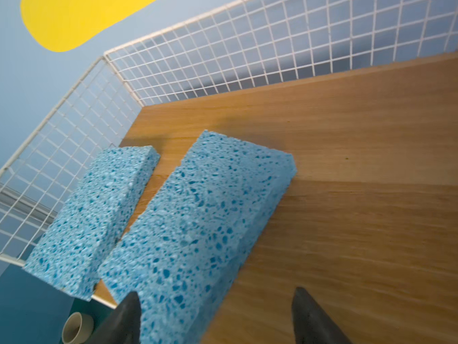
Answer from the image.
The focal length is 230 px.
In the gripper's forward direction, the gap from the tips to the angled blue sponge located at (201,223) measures 45 mm.
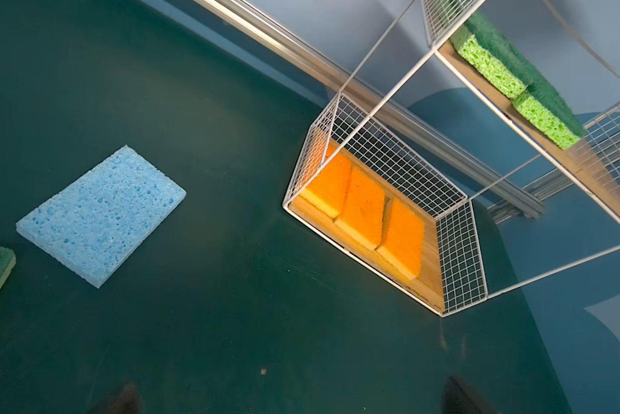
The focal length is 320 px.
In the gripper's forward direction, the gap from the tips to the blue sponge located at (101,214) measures 173 mm.
